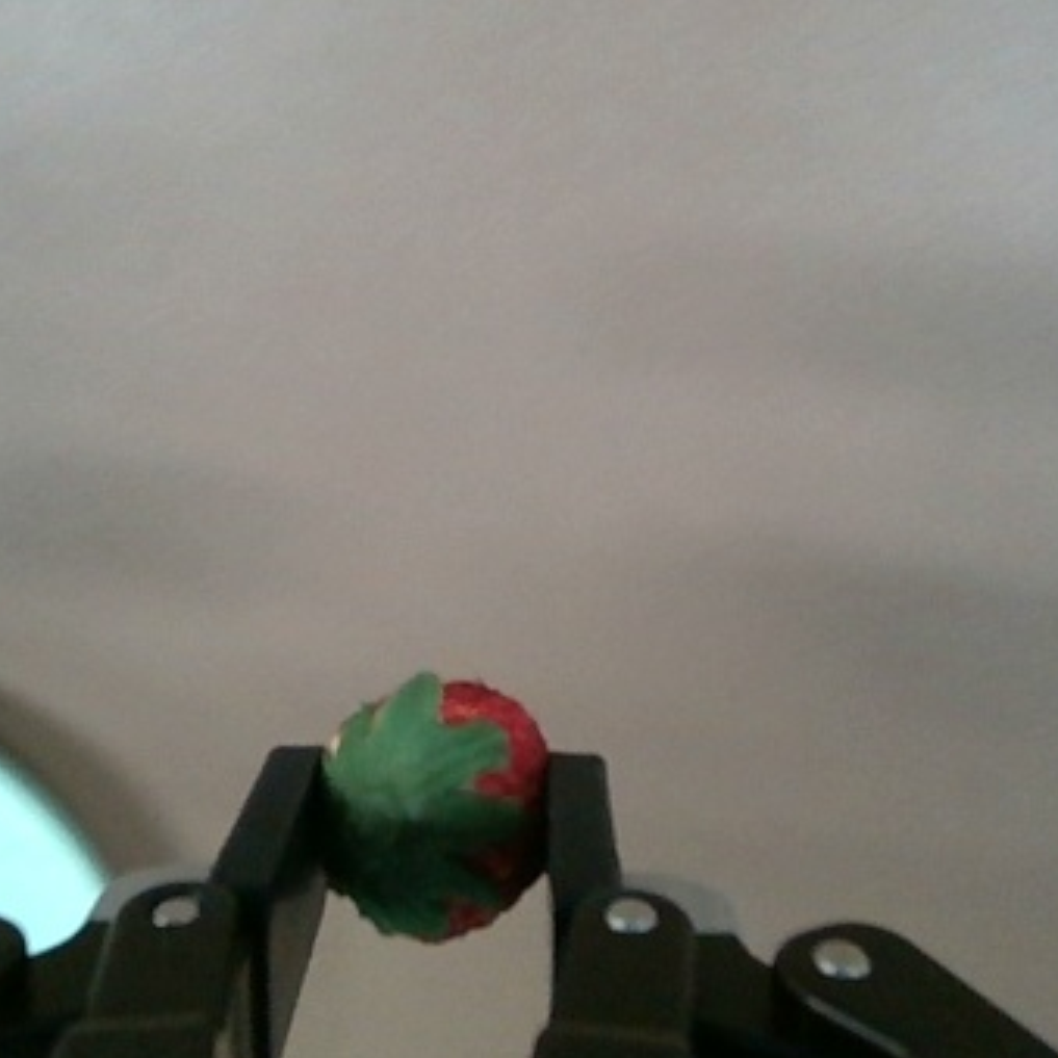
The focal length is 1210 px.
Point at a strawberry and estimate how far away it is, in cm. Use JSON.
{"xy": [432, 809], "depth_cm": 14.6}
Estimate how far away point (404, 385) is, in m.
0.298
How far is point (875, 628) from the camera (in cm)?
30.6
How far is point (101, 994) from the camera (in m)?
0.101
